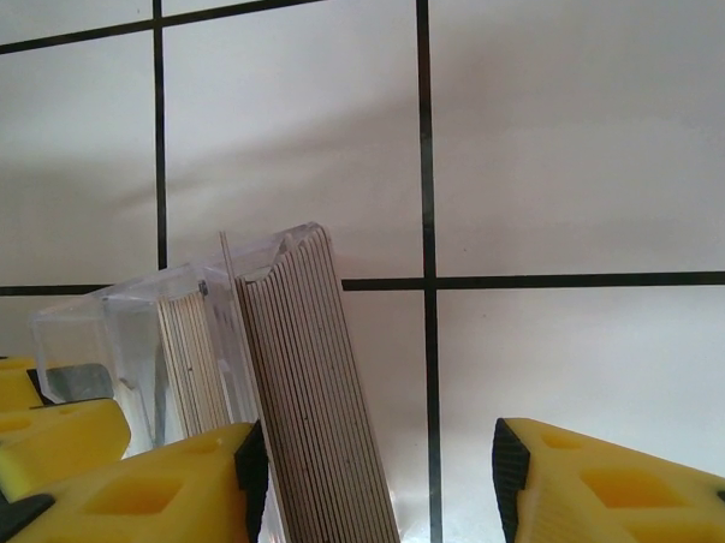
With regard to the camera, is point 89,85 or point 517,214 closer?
point 517,214

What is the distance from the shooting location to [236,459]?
0.076 meters

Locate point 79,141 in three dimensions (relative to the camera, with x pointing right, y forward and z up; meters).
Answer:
(-0.112, 0.188, 0.051)

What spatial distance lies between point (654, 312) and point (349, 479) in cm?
10.7

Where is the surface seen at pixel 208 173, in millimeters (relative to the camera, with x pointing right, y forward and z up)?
(-56, 174, 36)

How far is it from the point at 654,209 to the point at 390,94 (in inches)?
3.51

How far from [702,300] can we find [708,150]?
4.3cm

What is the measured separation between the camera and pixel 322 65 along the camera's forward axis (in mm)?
162

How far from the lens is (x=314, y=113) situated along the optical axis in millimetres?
163

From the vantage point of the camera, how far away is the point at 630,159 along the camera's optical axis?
0.456 feet

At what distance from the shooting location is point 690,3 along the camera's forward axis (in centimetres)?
13.5

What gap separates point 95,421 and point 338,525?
0.088 meters

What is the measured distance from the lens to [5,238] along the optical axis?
0.197 metres

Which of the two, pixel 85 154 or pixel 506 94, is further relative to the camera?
pixel 85 154

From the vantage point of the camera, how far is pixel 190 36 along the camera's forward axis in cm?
17.5

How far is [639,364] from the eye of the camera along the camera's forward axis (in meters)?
0.139

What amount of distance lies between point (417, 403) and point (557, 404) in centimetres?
4.3

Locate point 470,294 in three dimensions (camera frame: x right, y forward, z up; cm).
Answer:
(3.5, 15.1, -0.7)

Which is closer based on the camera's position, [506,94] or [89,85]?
[506,94]

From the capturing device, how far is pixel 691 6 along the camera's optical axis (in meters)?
0.135

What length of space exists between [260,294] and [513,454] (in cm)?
5.1
